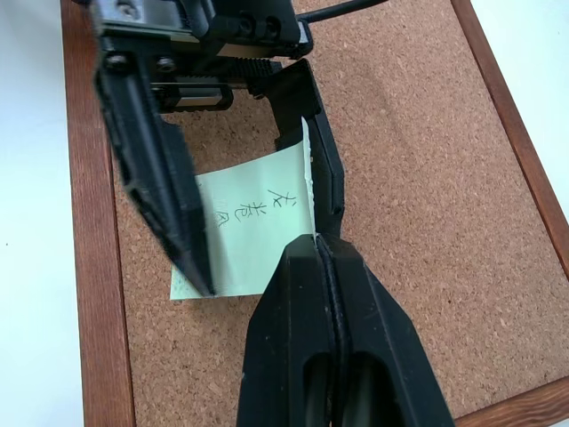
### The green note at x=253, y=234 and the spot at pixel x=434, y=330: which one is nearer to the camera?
the green note at x=253, y=234

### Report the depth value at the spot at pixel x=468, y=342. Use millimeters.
188 millimeters

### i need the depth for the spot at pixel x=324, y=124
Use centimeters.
14.8 centimeters

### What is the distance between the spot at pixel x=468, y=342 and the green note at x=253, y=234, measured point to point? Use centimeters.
14.5 centimeters

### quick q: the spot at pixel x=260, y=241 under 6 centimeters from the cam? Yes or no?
no

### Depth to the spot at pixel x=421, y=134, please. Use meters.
0.224 meters

